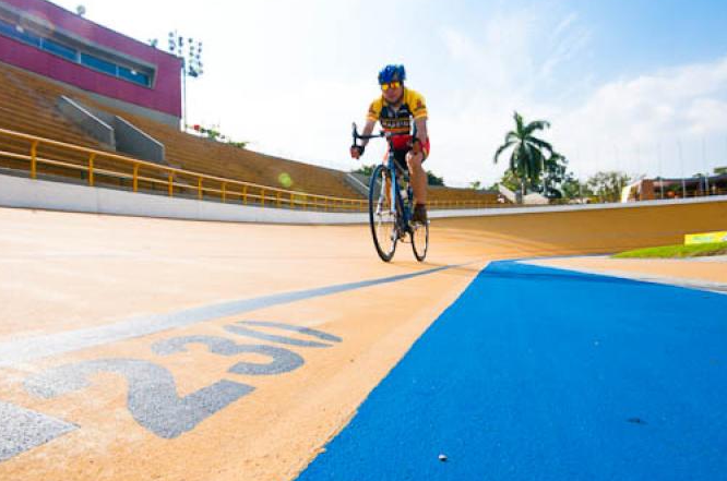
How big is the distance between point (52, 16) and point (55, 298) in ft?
111

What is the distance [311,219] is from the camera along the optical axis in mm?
24062

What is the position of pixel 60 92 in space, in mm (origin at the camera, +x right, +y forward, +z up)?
(-16243, 21956, 7951)

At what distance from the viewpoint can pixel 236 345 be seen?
1552 millimetres

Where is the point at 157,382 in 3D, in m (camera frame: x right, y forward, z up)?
(-0.57, 1.15, -0.39)

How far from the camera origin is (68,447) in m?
0.81

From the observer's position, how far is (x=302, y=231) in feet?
48.1

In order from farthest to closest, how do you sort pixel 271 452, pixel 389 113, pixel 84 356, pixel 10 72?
pixel 10 72
pixel 389 113
pixel 84 356
pixel 271 452

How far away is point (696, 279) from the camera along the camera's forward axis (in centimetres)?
474

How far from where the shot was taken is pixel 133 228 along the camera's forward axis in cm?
739

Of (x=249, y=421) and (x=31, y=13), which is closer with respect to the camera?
(x=249, y=421)

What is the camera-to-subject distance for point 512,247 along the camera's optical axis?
80.9 ft

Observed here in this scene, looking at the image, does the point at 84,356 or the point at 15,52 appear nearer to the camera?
the point at 84,356

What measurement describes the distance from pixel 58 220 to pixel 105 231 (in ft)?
4.48

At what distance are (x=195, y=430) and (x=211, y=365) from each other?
415mm

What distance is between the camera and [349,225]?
2608 cm

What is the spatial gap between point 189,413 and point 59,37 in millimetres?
35253

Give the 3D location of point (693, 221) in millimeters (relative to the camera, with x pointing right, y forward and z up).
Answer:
(25637, 34493, 1453)

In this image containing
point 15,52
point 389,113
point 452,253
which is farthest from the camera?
point 15,52

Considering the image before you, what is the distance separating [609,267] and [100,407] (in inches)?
317

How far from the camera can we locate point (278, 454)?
2.83ft

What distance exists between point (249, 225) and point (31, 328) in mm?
13317

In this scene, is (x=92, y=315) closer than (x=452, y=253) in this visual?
Yes
